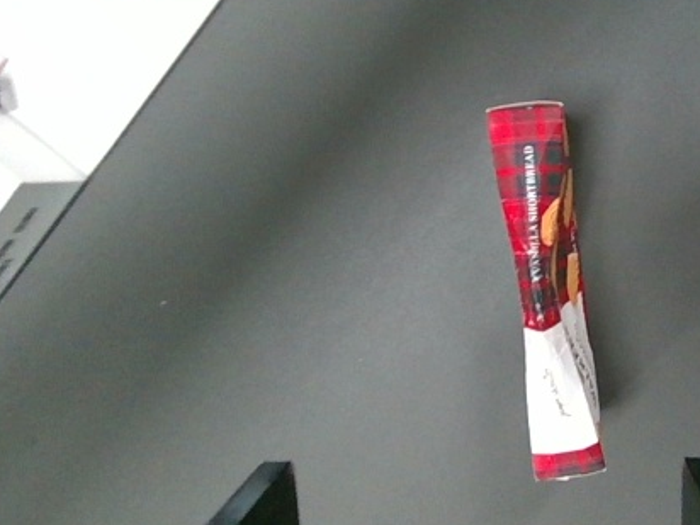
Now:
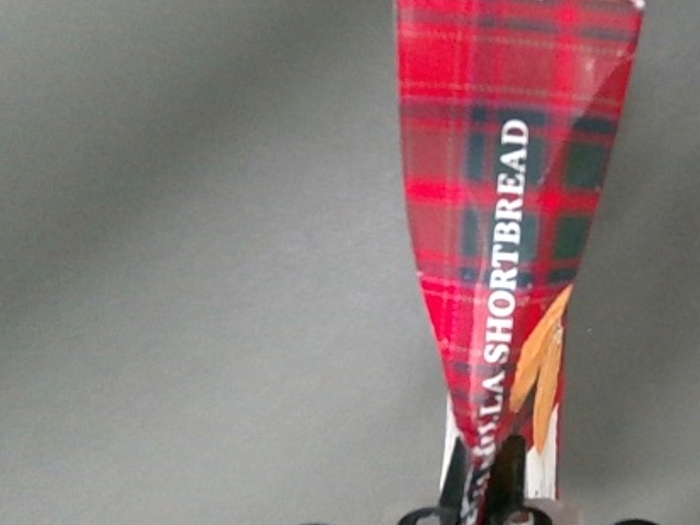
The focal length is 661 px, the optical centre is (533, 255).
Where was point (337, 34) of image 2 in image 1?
[373, 116]
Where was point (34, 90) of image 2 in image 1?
[191, 186]
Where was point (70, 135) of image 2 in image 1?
[215, 210]
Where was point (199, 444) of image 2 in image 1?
[322, 403]
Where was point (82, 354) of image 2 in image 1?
[238, 353]
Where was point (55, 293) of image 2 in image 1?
[217, 315]
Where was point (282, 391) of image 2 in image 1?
[372, 357]
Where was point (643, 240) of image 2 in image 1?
[592, 212]
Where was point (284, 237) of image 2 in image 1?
[358, 252]
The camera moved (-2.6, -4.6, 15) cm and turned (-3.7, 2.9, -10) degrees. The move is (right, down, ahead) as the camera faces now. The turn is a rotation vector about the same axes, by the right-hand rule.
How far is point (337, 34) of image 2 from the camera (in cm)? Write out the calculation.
Match in image 1: (373, 116)
Lens distortion: small
Without the rotation = (373, 116) rotated by (3.7, -2.9, 10) degrees = (365, 39)
Parallax in x = 365 - 337 = 28 px
Pixels from centre = 365 - 533 = -168 px
Depth = (focal length · move right - pixels from centre · move ahead) / parallax = (661 · (-2.6) - (-168) · 15) / 28 = (-1718.6 - (-2520)) / 28 = 801.4 / 28 = 28.6 cm
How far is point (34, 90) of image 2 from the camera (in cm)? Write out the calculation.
Match in image 1: (191, 186)
Lens distortion: small
Without the rotation = (191, 186) rotated by (3.7, -2.9, 10) degrees = (165, 76)
Parallax in x = 165 - 34 = 131 px
Pixels from centre = 165 - 533 = -368 px
Depth = (focal length · move right - pixels from centre · move ahead) / parallax = (661 · (-2.6) - (-368) · 15) / 131 = (-1718.6 - (-5520)) / 131 = 3801.4 / 131 = 29.0 cm
